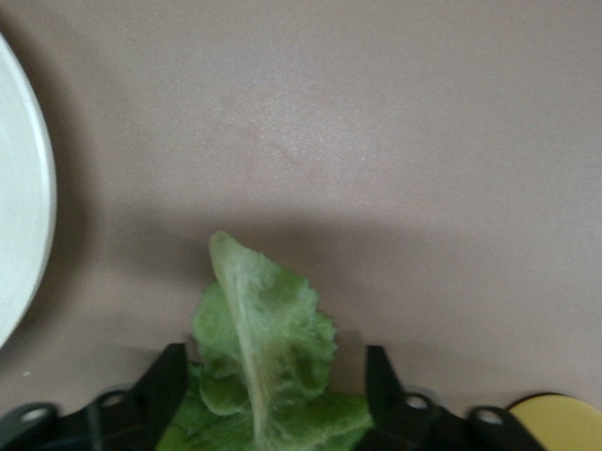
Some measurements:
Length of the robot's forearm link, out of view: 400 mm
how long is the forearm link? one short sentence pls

The forearm link is 400 mm long.

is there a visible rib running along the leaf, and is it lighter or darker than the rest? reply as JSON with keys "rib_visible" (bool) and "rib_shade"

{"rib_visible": true, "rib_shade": "lighter"}

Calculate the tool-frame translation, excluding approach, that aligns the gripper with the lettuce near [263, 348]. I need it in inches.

Slide 0.2 inches left and 0.5 inches up.

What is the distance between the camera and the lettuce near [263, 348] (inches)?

5.7 inches or so.

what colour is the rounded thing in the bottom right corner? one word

Yellow

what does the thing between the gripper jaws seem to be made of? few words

leafy plant material

